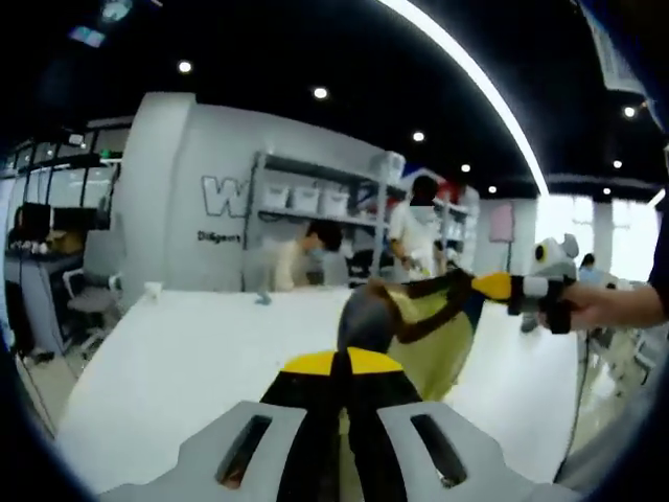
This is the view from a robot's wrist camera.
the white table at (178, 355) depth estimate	0.38m
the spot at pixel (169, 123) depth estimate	1.62m
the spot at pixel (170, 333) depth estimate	0.47m
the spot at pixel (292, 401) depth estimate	0.06m
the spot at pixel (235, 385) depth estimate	0.35m
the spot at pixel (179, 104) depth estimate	1.63m
